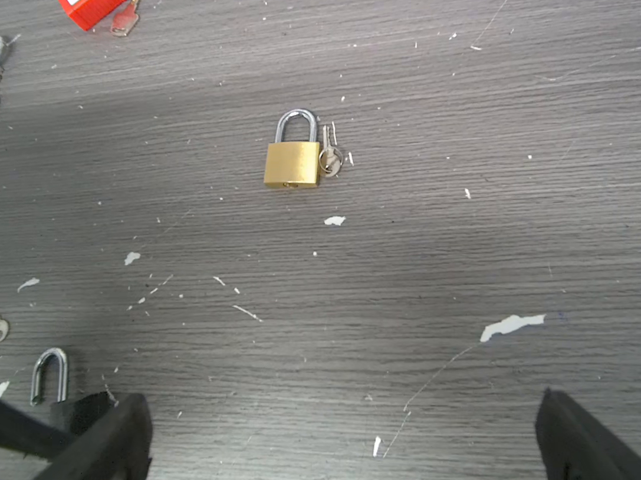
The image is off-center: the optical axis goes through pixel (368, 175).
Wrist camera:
**Question:** Find x, y, z, in centimeters, such that the brass padlock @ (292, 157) is at the fingertip point plus (x, y, z) along the camera axes x right, y down, z forward.
**Answer:** (-3.5, -6.8, 16.0)

**Question:** Could you estimate how far the key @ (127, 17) is from the gripper's fingertips in each direction? Please give signed x, y, z in centimeters, where the axes are x right, y down, z forward.
**Answer:** (-18.4, -18.4, 23.9)

